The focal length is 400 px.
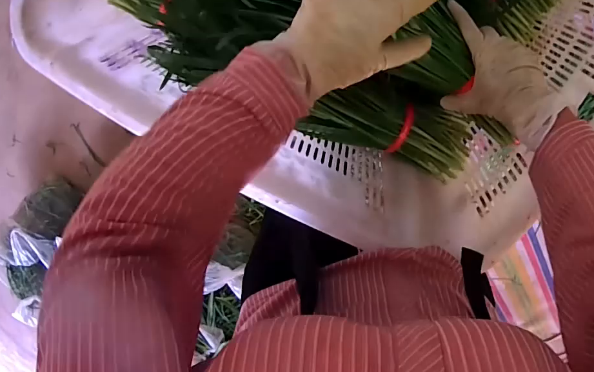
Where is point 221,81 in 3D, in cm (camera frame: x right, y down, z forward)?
(-5.7, -7.3, 27.8)

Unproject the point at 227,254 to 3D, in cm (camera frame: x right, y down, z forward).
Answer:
(-22.6, 21.5, 123.5)

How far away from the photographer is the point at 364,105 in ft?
1.663

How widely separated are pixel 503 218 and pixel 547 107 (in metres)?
0.159

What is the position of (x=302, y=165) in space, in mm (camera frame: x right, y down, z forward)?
(6, -25, 472)

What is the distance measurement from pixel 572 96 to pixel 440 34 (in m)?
0.175

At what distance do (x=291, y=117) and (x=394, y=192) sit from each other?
0.908ft

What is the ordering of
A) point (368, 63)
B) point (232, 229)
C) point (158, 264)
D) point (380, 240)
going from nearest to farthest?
point (158, 264) → point (368, 63) → point (380, 240) → point (232, 229)

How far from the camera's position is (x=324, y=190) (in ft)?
1.503

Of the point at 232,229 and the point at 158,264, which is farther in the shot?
the point at 232,229

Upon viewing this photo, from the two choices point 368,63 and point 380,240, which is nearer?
point 368,63

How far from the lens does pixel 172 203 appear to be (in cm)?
25.8

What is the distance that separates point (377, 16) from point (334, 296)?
0.267 metres

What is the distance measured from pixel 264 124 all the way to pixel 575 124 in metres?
0.278

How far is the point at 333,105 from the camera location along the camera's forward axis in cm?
50.1

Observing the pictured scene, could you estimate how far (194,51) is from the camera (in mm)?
459

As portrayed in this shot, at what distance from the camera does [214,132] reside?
26.4cm

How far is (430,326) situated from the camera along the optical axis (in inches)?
9.39

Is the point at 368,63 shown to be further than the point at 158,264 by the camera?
Yes

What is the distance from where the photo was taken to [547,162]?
32.0 cm

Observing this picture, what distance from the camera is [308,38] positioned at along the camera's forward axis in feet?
0.921

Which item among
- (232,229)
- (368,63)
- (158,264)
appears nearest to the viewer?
(158,264)

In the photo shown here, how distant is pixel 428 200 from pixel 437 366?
0.367 metres
